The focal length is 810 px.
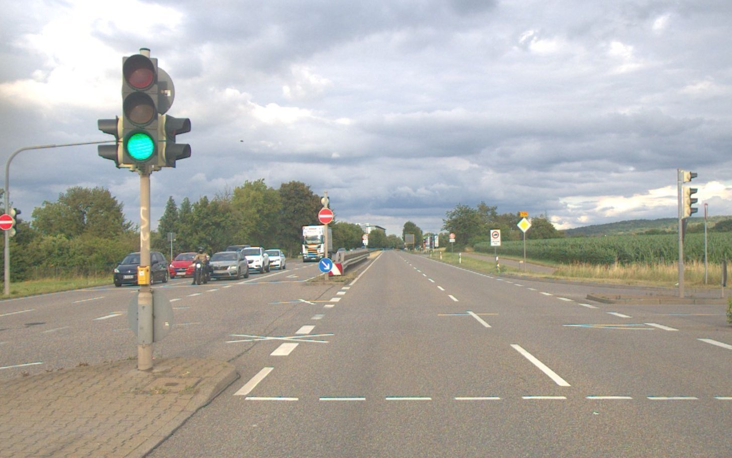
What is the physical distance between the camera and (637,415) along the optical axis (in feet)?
24.5

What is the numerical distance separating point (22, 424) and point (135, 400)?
1.10 meters

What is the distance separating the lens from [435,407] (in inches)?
309

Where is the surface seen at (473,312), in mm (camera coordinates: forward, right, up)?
(19372, 2567, -1911)

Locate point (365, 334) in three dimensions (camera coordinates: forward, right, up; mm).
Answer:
(14647, -10, -1803)

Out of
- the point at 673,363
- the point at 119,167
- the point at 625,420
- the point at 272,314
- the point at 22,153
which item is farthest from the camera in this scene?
the point at 22,153

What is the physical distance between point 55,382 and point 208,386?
5.43 ft

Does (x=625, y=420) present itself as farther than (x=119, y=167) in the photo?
No

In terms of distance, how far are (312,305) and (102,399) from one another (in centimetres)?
1363

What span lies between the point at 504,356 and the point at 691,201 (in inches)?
588

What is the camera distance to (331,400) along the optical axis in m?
8.24

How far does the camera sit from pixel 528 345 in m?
12.8

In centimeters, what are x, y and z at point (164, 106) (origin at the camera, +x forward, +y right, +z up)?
(947, -231, 134)

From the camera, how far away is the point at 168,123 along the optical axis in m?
9.27

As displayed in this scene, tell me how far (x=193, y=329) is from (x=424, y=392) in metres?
8.01

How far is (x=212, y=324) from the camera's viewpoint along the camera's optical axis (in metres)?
16.8

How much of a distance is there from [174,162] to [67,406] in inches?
112

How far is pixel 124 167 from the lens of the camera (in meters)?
9.32

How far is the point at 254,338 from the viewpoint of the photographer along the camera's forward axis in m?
14.0

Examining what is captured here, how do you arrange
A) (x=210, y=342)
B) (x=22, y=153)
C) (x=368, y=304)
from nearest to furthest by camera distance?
(x=210, y=342) < (x=368, y=304) < (x=22, y=153)

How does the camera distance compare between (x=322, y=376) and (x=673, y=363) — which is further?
(x=673, y=363)

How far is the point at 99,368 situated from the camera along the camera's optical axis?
31.7ft
